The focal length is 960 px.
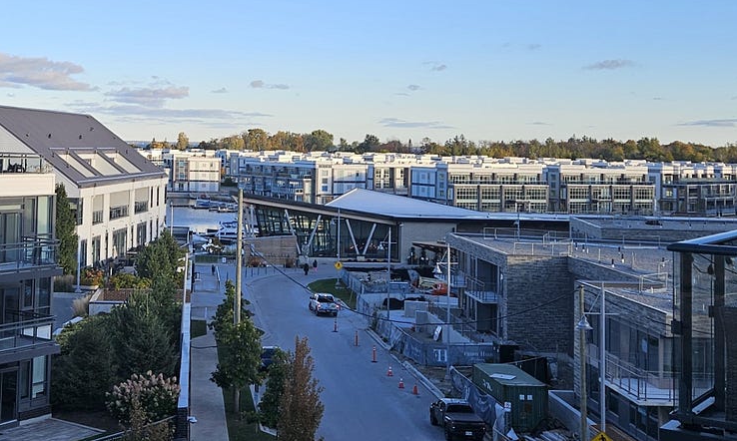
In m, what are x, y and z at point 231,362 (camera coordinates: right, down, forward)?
(-4.93, 5.11, 33.92)

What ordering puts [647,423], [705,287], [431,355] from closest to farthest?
[705,287]
[647,423]
[431,355]

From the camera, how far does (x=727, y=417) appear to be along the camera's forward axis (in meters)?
7.33

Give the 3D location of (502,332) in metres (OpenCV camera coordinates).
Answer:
(6.60, 5.58, 48.04)

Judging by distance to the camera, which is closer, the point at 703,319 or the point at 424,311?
the point at 703,319

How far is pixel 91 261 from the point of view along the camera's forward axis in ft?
192

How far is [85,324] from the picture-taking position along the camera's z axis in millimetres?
32629

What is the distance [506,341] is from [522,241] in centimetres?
912

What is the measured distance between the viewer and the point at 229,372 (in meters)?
33.8

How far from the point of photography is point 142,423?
59.5 ft

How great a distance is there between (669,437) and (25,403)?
2381cm

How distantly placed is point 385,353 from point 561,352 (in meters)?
8.79

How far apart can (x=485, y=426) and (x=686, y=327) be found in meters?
27.2

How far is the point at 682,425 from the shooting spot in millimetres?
7519

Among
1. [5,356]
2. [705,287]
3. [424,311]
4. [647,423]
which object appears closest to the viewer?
[705,287]

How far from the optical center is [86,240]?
57.6 metres

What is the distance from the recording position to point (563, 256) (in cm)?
4733

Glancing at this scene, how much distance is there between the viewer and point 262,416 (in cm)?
2988

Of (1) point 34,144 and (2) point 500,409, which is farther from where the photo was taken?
(1) point 34,144

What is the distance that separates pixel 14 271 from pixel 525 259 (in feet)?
89.8

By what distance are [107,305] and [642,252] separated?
1062 inches

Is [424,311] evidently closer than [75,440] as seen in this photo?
No

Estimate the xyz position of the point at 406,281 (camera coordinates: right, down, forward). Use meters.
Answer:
(3.08, 5.02, 78.37)
